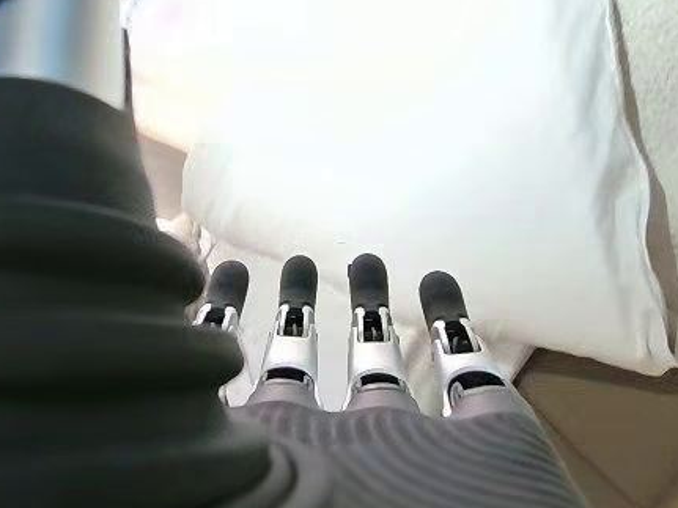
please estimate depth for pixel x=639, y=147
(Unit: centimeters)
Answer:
46.8 cm or so.
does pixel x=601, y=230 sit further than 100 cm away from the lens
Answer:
No
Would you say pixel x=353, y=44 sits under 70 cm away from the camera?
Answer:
No
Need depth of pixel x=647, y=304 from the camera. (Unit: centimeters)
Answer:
I'd say 44.8 cm.
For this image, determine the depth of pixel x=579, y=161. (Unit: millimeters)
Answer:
475 mm.
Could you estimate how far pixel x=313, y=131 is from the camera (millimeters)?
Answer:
About 895 mm.
